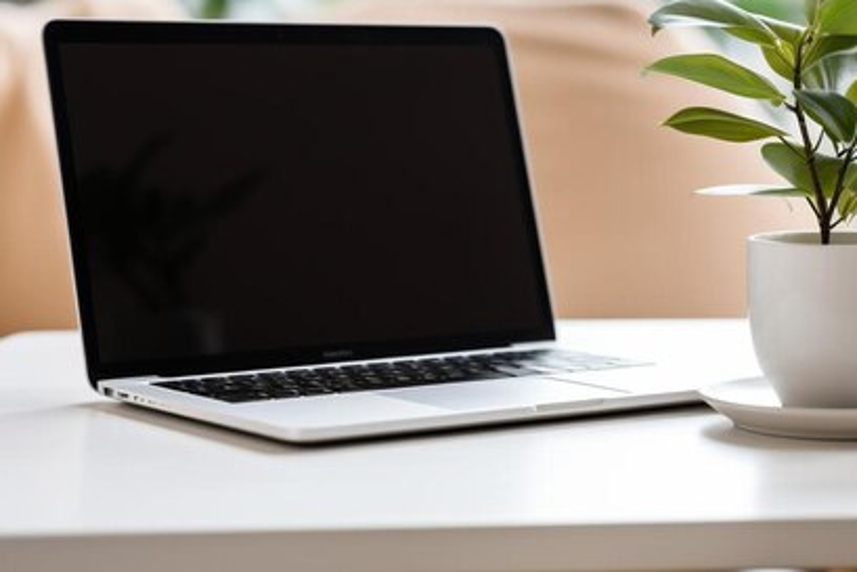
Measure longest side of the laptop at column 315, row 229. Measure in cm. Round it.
41 cm
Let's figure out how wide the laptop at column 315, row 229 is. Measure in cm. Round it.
25 cm
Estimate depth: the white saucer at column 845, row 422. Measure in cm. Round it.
146 cm
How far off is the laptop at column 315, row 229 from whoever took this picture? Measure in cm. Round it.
171 cm
